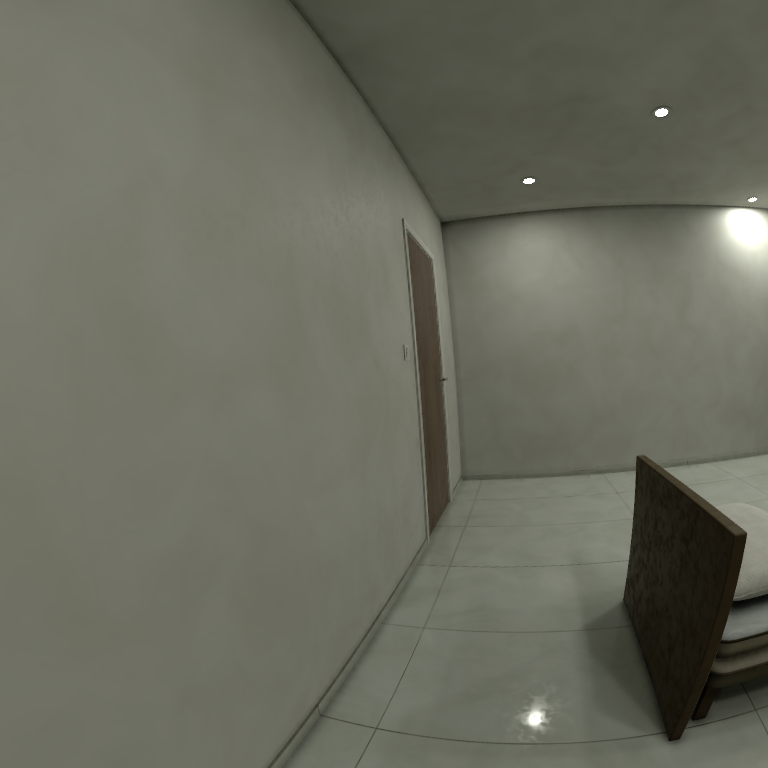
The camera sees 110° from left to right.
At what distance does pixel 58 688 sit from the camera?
32.4cm

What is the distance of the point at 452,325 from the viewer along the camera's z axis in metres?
3.815

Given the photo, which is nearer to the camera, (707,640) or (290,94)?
(707,640)

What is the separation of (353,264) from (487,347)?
2426 millimetres

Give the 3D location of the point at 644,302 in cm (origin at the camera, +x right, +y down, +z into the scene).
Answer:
(247.3, -77.4, 318.7)

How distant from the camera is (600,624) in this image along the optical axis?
1.257m

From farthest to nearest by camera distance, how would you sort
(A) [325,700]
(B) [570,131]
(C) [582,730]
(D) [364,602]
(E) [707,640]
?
1. (B) [570,131]
2. (D) [364,602]
3. (A) [325,700]
4. (C) [582,730]
5. (E) [707,640]

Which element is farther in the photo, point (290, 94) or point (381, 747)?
point (290, 94)

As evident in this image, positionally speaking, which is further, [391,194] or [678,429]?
[678,429]

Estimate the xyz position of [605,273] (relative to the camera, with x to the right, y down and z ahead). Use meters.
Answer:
(2.105, -1.050, 3.302)

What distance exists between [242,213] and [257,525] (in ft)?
2.494

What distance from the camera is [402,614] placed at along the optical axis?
159.2 cm

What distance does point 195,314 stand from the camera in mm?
740

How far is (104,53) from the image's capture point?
430 mm

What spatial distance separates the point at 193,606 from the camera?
2.101 feet

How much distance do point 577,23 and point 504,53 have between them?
16.07 inches

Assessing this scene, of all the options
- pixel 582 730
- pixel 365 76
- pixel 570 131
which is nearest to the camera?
pixel 582 730

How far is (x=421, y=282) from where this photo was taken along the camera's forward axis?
2.727 m

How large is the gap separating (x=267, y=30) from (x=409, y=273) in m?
1.614

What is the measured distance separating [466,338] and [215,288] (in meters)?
3.203

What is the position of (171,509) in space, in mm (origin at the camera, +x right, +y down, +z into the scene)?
(-390, 230, 638)

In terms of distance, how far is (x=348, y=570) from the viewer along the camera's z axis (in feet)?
4.308

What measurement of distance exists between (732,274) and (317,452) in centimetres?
424.5
